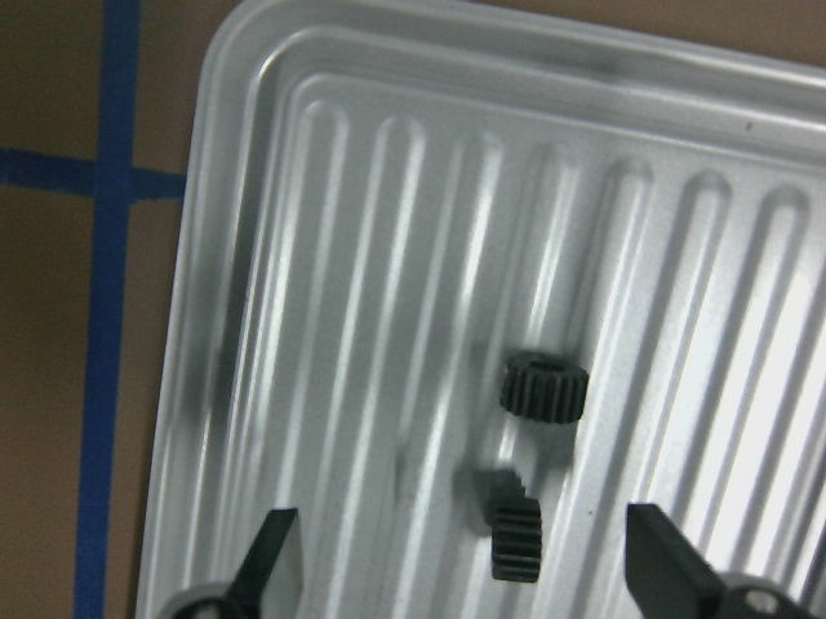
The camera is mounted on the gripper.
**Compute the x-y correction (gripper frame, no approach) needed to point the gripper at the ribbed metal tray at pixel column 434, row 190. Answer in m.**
0.007 m left; 0.089 m up

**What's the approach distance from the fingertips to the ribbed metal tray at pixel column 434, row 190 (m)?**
about 0.010 m

